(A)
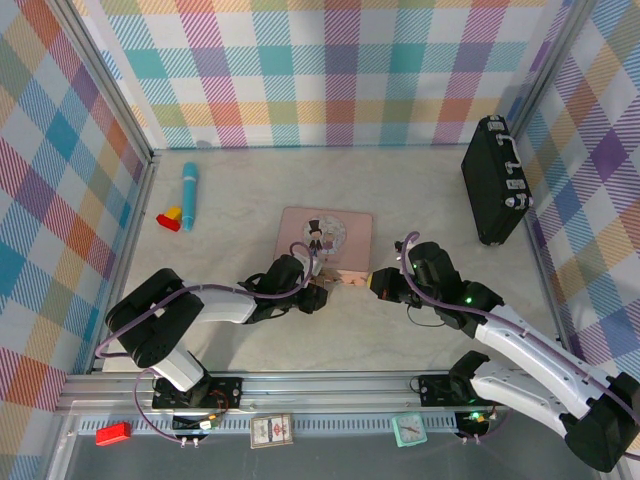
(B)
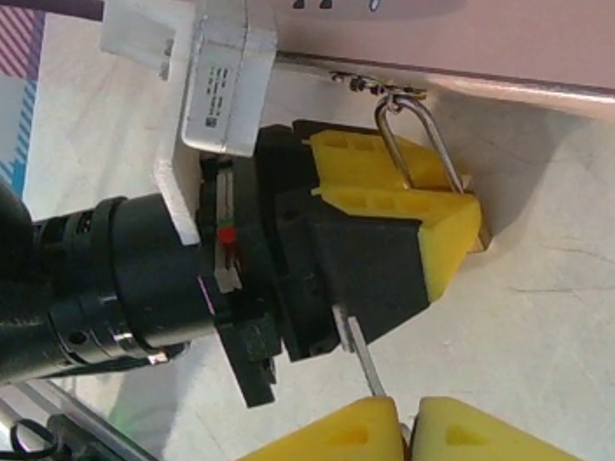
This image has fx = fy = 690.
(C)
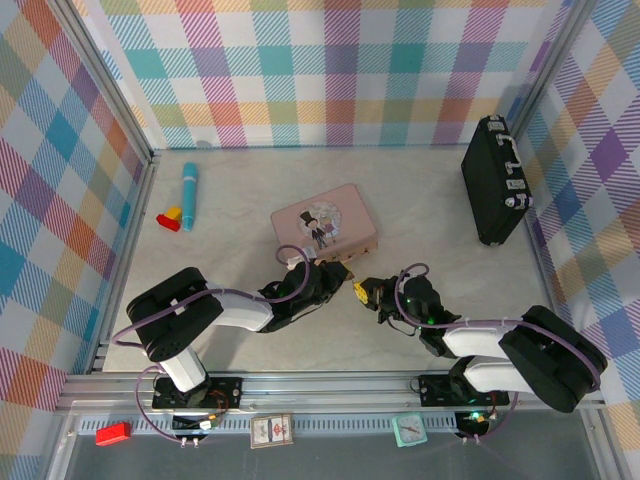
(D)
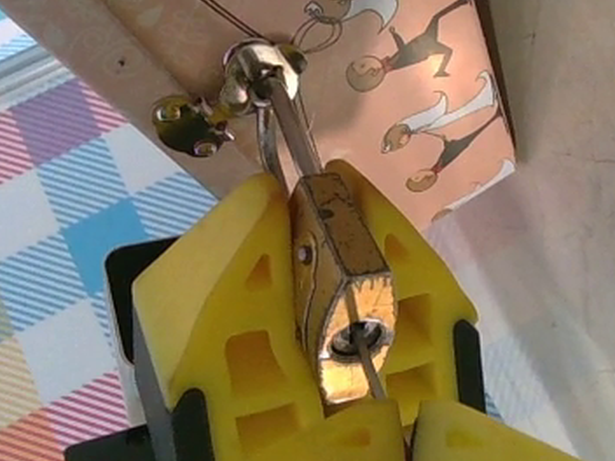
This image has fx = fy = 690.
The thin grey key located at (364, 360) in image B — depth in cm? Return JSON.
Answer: {"estimate_cm": 25.0}
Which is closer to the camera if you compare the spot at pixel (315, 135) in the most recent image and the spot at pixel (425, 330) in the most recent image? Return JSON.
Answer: {"estimate": "spot at pixel (425, 330) in the most recent image"}
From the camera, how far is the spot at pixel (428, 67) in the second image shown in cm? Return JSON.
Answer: {"estimate_cm": 18.8}
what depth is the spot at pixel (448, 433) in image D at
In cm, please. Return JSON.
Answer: {"estimate_cm": 8.1}
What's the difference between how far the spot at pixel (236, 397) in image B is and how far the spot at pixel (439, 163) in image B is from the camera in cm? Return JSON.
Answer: {"estimate_cm": 13.5}
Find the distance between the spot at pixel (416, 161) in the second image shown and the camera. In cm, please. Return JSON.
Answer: {"estimate_cm": 26.5}
